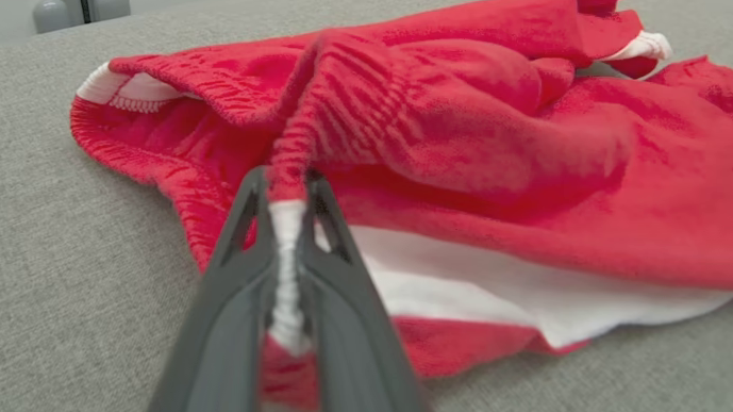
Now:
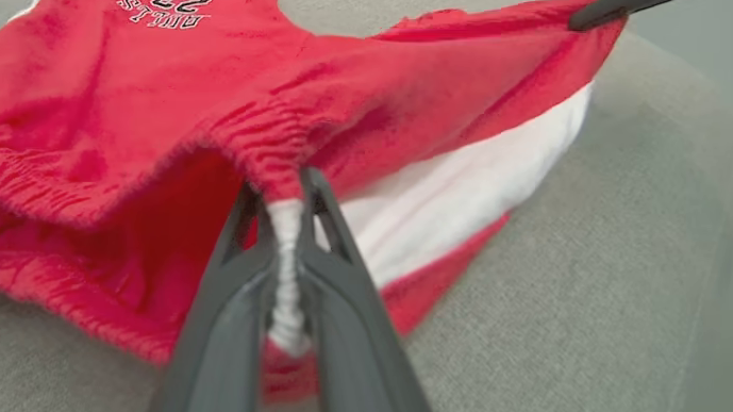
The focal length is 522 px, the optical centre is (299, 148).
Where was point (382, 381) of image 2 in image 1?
on the gripper
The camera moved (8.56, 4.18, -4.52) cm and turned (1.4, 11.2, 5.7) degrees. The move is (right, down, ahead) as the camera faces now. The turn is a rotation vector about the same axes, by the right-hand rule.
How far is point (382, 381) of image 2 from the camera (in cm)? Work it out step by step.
Same point in image 1: it moves with the camera, so can't triangulate
Estimated depth: about 6.3 cm
